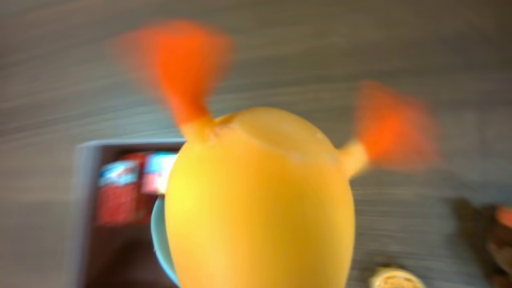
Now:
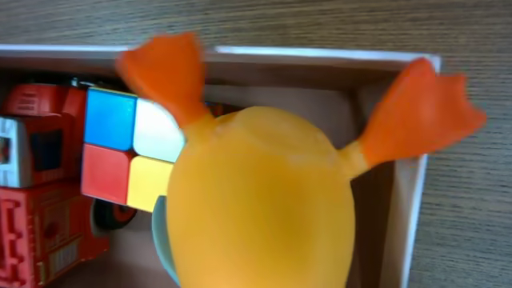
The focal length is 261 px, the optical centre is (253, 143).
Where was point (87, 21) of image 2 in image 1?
[148, 129]
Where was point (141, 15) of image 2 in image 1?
[170, 126]
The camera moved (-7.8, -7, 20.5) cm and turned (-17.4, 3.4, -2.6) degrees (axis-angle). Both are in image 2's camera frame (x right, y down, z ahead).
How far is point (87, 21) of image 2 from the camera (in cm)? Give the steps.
Match in image 1: (148, 129)
Lens distortion: small
Without the rotation = (148, 129) rotated by (17.4, -3.4, 2.6) degrees = (124, 38)
Shift in x = 124 − 87 = 37 px
Pixels from centre = 124 − 253 = -129 px
Depth = (focal length × move right − pixels from centre × move ahead) / shift = (261 × (-7.8) − (-129) × 20.5) / 37 = (-2035.8 − (-2644.5)) / 37 = 608.7 / 37 = 16.5 cm
